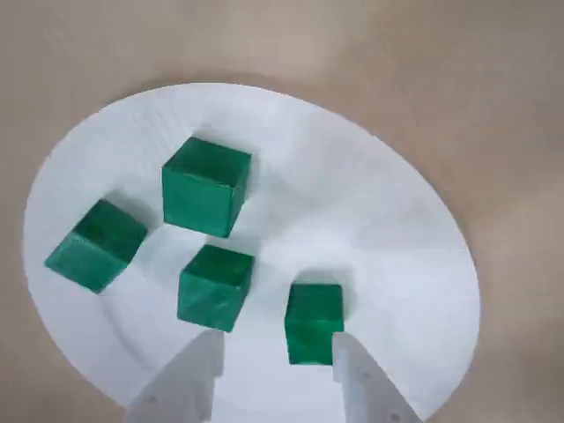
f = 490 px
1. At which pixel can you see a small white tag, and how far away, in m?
No small white tag in view, so I can't say.
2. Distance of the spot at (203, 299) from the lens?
approx. 0.134 meters
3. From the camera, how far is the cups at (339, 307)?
I don't see any cups in this image.
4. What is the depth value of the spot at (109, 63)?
approx. 0.125 meters
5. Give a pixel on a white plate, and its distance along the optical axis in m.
(388, 229), 0.136 meters
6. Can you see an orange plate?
no
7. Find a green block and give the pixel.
(313, 322)
